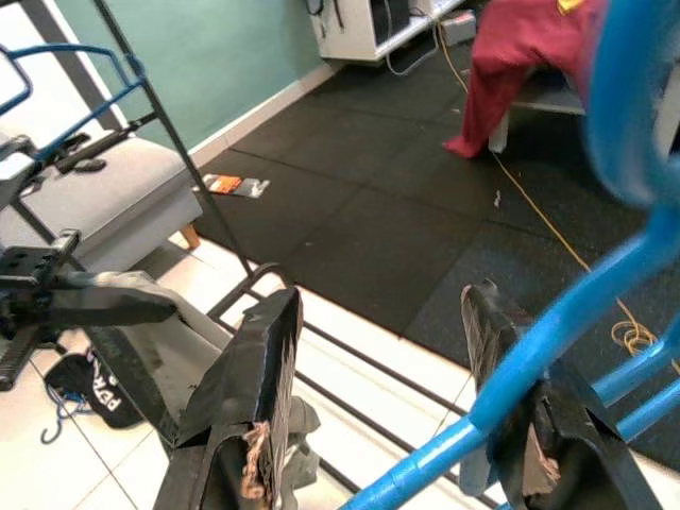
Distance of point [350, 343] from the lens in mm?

1034 millimetres

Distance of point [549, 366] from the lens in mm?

71 millimetres

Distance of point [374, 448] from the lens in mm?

848 millimetres

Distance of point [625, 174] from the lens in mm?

70 millimetres

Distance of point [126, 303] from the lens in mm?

275 millimetres

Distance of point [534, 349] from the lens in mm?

71 millimetres

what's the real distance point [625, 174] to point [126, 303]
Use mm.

278 millimetres

